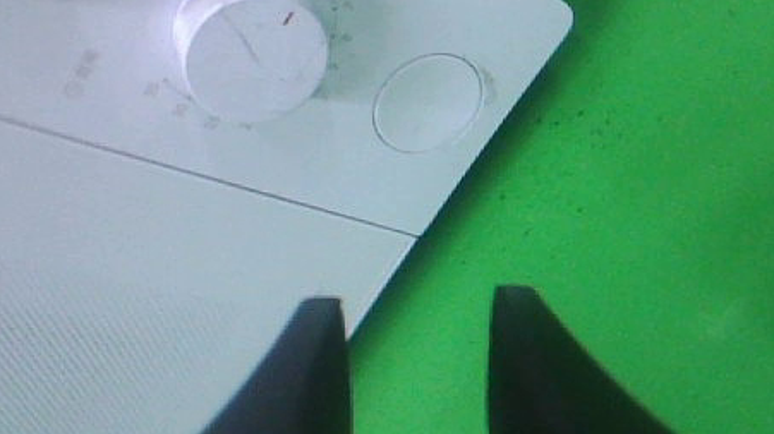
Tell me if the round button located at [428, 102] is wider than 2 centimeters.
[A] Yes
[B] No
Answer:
A
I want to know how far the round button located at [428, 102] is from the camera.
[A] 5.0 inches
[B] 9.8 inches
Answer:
B
